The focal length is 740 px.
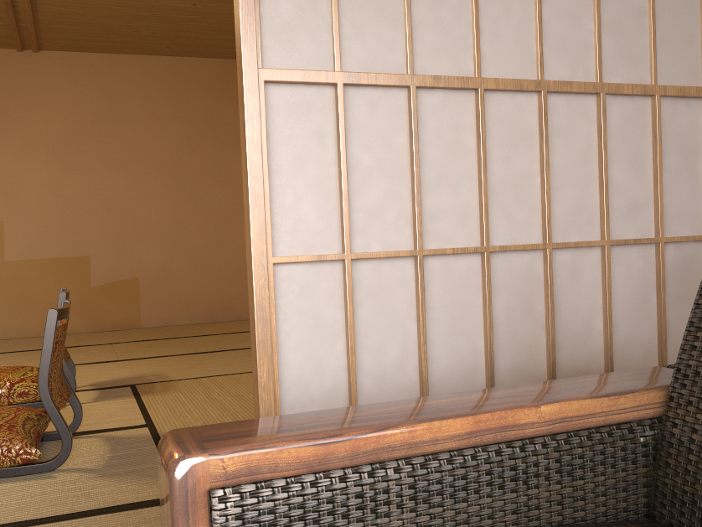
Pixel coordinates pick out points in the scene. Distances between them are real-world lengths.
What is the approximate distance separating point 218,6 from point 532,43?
331cm

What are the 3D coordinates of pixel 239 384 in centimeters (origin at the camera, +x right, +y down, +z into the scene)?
(-58, 63, 387)

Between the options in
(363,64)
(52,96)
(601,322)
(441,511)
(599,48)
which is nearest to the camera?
(441,511)

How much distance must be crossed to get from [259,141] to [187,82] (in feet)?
20.2

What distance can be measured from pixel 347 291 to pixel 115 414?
7.91ft

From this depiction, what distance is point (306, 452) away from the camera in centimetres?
77

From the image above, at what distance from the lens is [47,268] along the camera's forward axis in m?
6.57

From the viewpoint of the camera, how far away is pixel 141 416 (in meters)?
3.25

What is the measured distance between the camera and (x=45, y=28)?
5.91m

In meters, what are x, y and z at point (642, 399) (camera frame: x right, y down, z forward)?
(0.36, 0.17, 0.93)

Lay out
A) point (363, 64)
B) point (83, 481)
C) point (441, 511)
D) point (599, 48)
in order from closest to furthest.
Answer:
1. point (441, 511)
2. point (599, 48)
3. point (83, 481)
4. point (363, 64)

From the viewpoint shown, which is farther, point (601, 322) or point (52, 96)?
point (52, 96)

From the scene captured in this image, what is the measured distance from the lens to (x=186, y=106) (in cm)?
697

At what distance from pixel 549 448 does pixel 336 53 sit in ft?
2.34

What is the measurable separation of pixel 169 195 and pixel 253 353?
598 cm

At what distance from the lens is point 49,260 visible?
6.57m

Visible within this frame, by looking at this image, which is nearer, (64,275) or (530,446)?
(530,446)

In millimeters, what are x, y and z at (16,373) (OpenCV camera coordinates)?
(-1621, 532, 3607)

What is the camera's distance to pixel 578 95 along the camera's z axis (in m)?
2.97

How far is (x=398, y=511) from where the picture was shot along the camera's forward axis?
0.81 m

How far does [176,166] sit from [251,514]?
21.3ft

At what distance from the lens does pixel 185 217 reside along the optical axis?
6985 mm

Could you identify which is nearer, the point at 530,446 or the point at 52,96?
the point at 530,446
